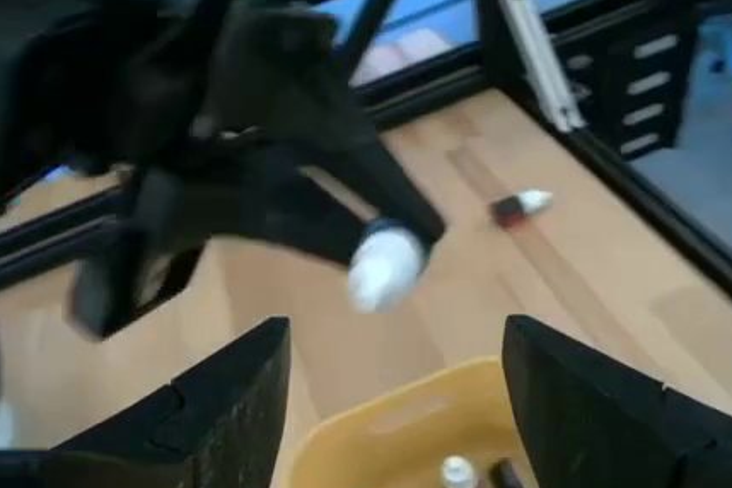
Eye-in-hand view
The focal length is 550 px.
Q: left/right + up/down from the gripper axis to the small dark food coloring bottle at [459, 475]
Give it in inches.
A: 1.8 inches right and 6.2 inches down
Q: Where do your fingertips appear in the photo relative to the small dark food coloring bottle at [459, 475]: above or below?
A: above
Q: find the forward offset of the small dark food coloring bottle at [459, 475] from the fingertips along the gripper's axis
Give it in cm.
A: ~13.4 centimeters
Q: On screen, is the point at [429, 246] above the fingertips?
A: yes
